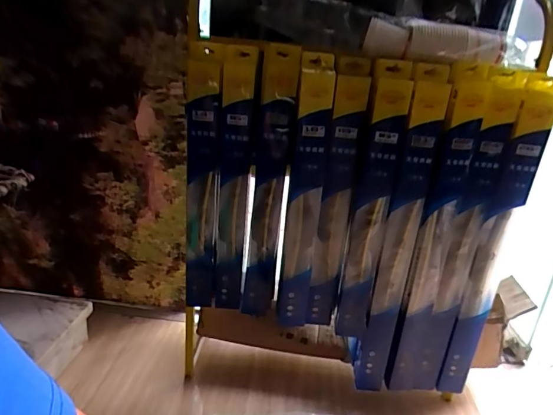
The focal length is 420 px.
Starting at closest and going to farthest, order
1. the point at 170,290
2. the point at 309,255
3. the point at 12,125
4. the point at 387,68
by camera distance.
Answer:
the point at 387,68 → the point at 309,255 → the point at 12,125 → the point at 170,290

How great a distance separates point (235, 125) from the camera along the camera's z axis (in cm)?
78.8

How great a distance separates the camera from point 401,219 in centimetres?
80.9

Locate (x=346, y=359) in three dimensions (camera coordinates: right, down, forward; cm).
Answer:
(18.9, 40.8, 111.8)

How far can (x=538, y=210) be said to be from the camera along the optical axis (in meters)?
1.145

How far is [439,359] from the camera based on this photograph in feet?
3.055

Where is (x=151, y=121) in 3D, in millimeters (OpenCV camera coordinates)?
(-325, -225, 1084)

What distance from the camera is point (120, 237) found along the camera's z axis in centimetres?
124.5

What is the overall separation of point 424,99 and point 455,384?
2.153 feet

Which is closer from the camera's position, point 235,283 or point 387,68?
point 387,68

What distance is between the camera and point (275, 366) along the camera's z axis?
3.987ft

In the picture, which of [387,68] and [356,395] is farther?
[356,395]

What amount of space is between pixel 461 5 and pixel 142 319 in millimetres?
1197

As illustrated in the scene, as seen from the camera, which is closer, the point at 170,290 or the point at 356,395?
the point at 356,395

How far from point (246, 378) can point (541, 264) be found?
35.94 inches

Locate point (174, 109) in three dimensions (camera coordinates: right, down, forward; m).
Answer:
(-0.266, -0.254, 1.082)

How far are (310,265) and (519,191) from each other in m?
0.428

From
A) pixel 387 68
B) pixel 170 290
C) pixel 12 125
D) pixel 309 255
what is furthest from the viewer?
pixel 170 290

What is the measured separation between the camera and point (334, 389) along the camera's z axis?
1.188 metres

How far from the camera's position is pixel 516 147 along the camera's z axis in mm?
767

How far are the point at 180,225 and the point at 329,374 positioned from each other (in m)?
0.618

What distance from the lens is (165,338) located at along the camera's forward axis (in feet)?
4.006

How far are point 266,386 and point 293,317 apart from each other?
0.440 metres
